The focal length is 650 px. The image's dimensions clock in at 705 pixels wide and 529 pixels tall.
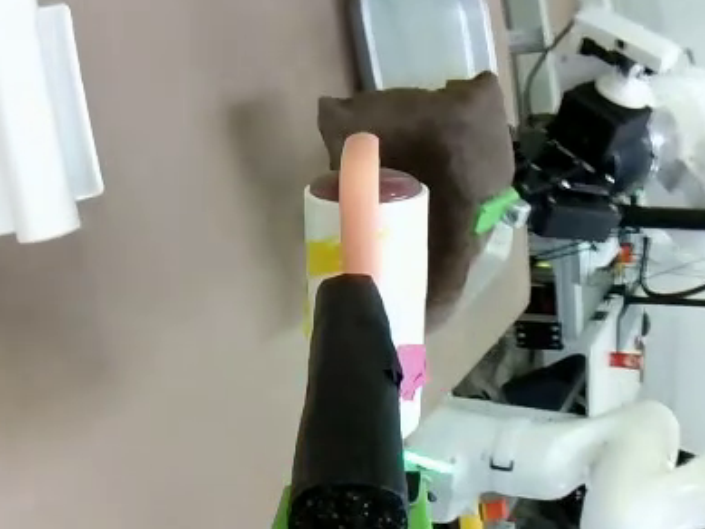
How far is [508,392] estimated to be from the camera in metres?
2.423

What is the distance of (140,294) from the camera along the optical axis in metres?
0.381

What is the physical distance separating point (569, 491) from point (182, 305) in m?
0.691

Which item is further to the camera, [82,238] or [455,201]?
[455,201]

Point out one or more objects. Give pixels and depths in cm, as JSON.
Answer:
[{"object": "roller", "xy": [368, 274], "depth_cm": 18.0}]

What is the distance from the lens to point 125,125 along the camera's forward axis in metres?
0.369

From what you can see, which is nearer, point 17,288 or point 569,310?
point 17,288

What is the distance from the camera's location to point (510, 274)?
3.038 feet

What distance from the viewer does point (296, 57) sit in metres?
0.506

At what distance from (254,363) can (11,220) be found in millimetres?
258

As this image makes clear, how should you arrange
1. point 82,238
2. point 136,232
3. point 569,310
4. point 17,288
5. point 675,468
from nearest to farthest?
point 17,288 < point 82,238 < point 136,232 < point 675,468 < point 569,310

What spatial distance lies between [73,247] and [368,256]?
8.79 inches

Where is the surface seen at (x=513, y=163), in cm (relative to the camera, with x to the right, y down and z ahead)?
(10.2, -6.5, 40.4)

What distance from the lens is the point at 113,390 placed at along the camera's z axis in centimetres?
36.2

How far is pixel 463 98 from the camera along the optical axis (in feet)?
1.199

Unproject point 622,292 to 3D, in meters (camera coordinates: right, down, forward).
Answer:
(1.032, 0.089, 2.364)

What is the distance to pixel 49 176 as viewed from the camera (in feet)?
0.741

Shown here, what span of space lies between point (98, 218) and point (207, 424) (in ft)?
0.535
